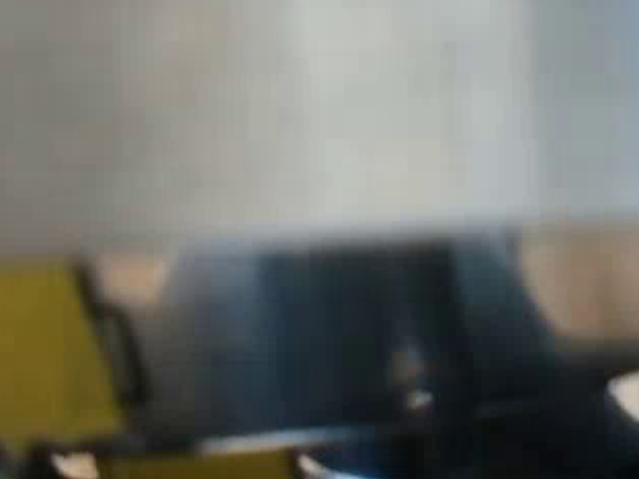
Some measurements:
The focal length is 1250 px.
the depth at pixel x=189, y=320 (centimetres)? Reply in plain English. From the viewpoint of this photo, pixel x=189, y=320 is 5.9 centimetres away.
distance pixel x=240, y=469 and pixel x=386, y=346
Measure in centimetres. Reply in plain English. Pixel x=240, y=469 and pixel x=386, y=346 sit about 1.1 centimetres from each other.
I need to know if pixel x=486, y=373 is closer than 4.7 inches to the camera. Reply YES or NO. YES.
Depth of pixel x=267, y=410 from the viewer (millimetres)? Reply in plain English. Measured from the camera, pixel x=267, y=410 is 59 millimetres away.
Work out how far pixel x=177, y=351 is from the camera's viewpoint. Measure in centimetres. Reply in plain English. Measured from the camera, pixel x=177, y=351 is 5.9 centimetres away.
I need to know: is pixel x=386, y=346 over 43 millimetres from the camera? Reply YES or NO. YES.
